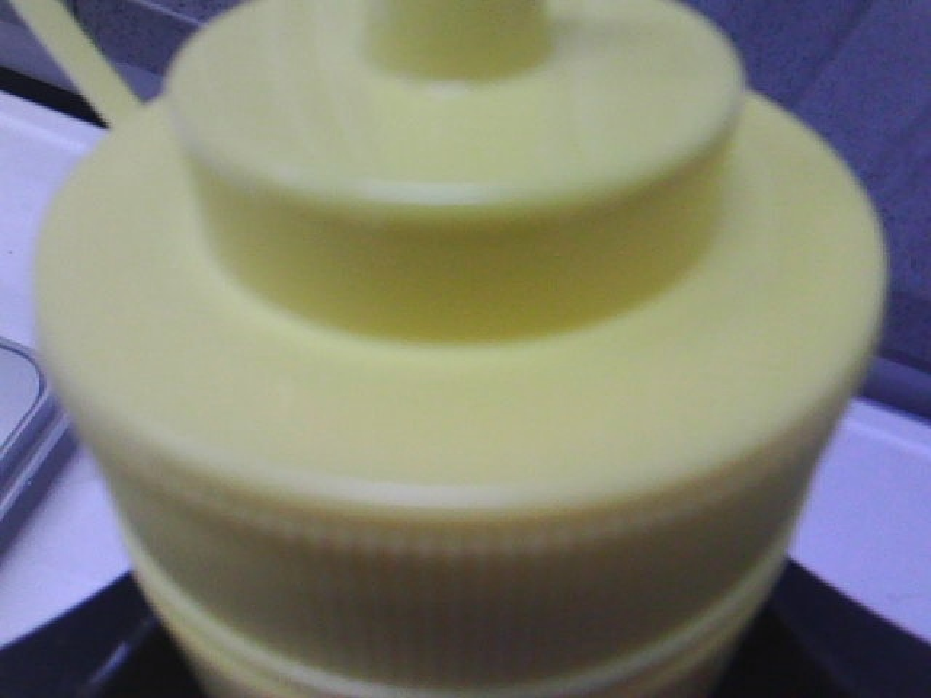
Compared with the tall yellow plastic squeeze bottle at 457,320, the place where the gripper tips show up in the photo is lower.
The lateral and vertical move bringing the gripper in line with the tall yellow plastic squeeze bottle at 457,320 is 0.1 in left and 2.0 in up.
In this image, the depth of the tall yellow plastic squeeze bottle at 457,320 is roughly 2.4 in.
